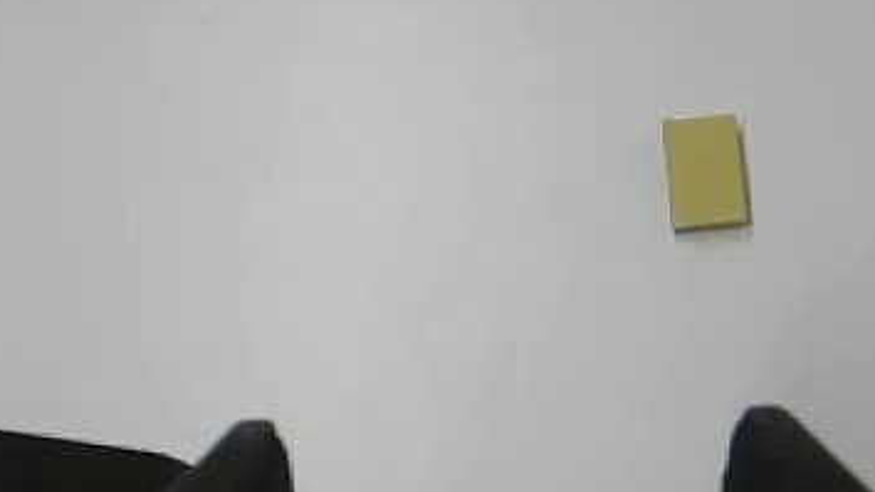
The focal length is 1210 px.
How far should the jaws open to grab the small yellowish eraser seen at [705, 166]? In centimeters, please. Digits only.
2.2
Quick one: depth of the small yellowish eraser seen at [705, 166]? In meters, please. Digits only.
0.343
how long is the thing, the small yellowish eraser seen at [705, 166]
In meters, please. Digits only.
0.033
